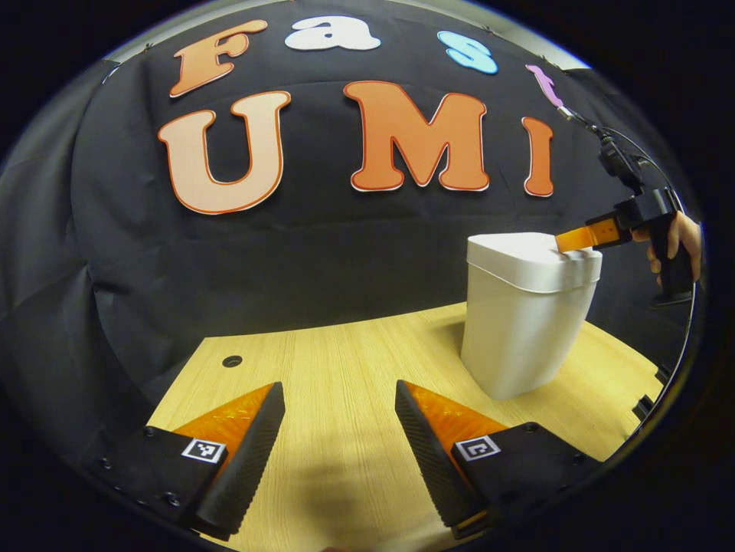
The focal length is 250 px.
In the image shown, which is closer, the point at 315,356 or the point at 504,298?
the point at 504,298

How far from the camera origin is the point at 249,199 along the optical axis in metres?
0.437

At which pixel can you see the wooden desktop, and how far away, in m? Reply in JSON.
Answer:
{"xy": [347, 368], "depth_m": 0.485}

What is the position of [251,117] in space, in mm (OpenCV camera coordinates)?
(-217, -366, 353)

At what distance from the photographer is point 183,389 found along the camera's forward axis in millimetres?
370

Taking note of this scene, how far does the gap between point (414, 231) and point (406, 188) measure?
0.382ft

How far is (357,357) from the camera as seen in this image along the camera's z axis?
522 mm

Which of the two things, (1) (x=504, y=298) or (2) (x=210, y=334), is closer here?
(1) (x=504, y=298)

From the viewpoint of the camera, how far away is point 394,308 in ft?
2.201

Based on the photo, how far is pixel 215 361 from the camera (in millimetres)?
485

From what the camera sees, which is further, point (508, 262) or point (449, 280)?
point (449, 280)

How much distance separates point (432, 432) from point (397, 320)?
593 millimetres

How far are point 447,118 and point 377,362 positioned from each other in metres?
0.666

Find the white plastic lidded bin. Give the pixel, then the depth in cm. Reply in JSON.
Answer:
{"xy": [520, 337], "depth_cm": 29.8}

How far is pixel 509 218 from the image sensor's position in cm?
63.6

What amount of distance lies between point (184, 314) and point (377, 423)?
1.806ft

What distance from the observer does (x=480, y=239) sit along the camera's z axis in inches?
16.41

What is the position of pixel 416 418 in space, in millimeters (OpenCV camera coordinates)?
(26, 79, 100)

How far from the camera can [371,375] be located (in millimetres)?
463
